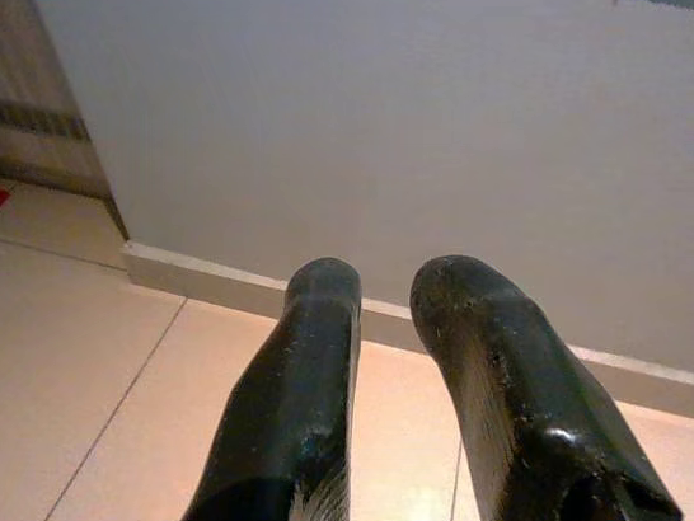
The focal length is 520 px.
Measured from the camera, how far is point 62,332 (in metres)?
0.907

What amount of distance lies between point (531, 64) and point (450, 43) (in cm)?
8.4

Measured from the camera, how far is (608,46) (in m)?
0.475

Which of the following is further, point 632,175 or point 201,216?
point 201,216

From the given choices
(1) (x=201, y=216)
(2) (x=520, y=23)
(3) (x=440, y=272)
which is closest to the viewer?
(3) (x=440, y=272)

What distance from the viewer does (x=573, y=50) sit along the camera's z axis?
0.486m

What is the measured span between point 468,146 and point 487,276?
542mm

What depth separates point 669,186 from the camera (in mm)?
563

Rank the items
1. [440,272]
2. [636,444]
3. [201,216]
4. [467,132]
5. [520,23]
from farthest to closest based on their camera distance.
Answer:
[201,216]
[467,132]
[520,23]
[440,272]
[636,444]

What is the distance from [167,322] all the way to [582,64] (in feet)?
2.477

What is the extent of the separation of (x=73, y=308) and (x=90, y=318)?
0.143ft

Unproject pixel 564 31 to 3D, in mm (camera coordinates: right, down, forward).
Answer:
(207, -217, 476)

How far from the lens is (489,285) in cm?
8.2

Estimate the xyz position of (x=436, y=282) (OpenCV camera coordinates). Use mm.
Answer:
(16, 4, 92)

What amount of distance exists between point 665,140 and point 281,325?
1.912 ft

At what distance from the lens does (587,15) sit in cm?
46.2

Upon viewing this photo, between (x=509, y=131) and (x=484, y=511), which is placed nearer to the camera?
(x=484, y=511)

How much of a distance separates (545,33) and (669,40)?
108mm

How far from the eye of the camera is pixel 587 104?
521 mm

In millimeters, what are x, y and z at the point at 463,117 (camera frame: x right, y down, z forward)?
(131, -161, 572)

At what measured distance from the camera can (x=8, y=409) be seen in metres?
0.834

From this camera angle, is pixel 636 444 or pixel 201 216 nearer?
pixel 636 444

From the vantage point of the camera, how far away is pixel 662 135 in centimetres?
52.3
